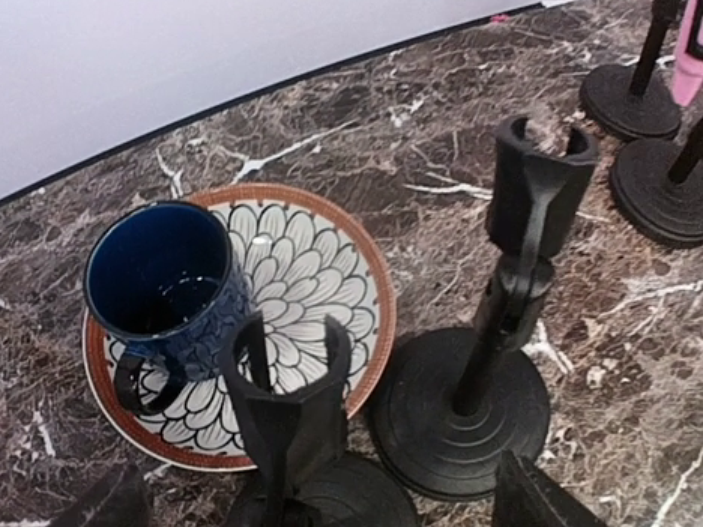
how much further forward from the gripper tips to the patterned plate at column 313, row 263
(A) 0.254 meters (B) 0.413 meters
A
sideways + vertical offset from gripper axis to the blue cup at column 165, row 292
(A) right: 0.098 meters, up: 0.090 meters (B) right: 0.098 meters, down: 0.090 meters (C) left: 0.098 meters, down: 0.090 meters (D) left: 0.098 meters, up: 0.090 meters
C
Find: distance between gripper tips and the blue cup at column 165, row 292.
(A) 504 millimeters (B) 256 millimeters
B
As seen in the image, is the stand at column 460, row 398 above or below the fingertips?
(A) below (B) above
B
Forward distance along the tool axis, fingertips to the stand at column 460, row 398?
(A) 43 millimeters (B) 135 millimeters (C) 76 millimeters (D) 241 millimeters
B
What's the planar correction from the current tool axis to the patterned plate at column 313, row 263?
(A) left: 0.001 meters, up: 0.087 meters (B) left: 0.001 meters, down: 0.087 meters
B
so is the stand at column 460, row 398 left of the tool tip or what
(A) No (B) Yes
A
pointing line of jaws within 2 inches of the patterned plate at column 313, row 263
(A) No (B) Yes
A
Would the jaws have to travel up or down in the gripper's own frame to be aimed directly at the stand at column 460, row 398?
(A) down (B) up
A
